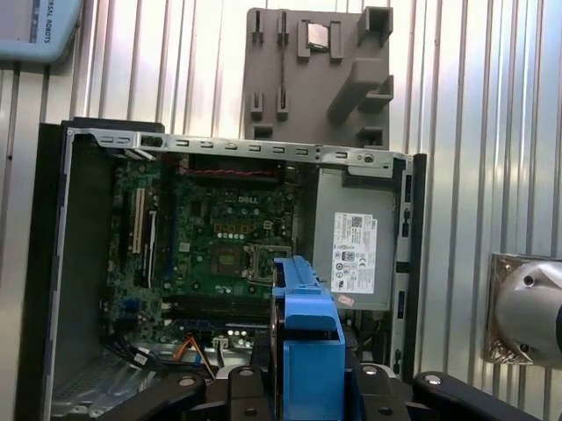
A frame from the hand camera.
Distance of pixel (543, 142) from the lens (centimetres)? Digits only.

52.3

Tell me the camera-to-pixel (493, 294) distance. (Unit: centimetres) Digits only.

50.5

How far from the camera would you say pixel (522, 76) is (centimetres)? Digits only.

52.5

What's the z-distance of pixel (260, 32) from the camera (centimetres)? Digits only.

47.4

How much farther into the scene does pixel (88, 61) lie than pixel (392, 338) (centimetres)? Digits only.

15.7

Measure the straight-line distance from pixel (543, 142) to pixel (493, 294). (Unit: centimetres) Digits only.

24.4

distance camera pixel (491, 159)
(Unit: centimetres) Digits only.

51.8

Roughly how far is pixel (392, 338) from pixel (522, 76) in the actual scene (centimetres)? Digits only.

46.3

